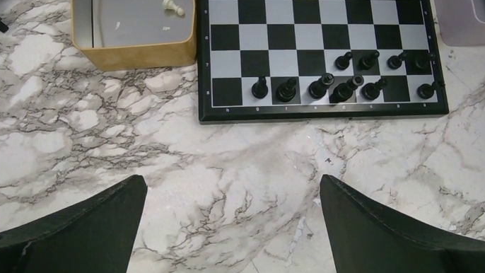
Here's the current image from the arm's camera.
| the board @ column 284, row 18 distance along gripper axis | 24.9 cm |
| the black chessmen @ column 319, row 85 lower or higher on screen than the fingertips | higher |
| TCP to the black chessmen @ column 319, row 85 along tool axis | 16.5 cm |
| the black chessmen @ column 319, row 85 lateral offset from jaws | right by 8.4 cm |
